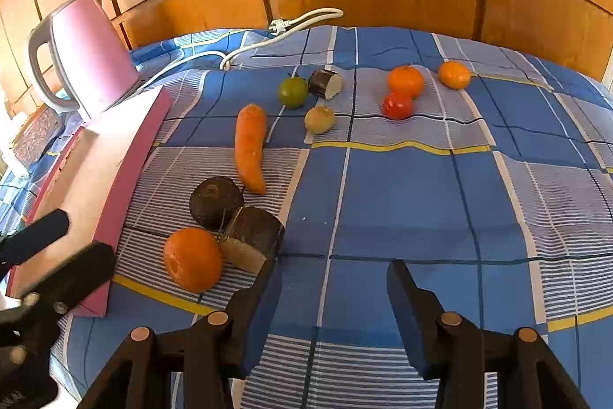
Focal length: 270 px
Q: If the carrot and the tomato located at 396,107 were packed into a tray keeping their left-to-right order from the photo, which end would the carrot go in, left or right?
A: left
Q: If you average the pixel positions of the carrot and the tomato located at 396,107, is the result to the right or left of the carrot?
A: right
